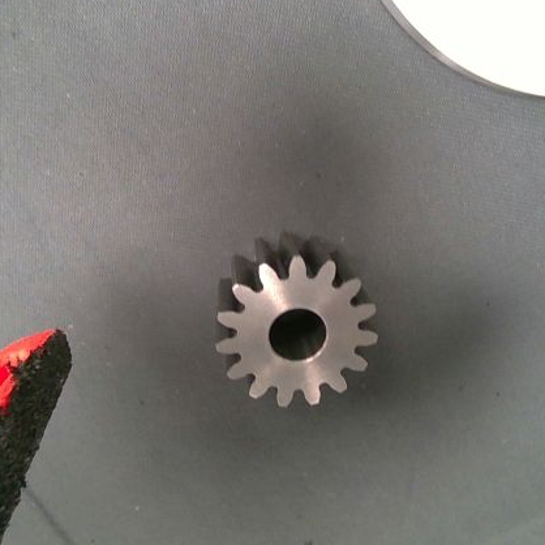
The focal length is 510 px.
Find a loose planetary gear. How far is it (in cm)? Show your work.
Location: (295, 334)
Edges: (276, 392), (323, 245)
Apparent size = sqrt((323 - 276)^2 + (392 - 245)^2) = 154 px
Actual size ≈ 4.2 cm
Depth = focal length * actual size / apparent size = 510 * 4.2 / 154 = 13.9 cm
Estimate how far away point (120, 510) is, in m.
0.159
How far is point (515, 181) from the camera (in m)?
0.143
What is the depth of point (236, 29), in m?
0.126
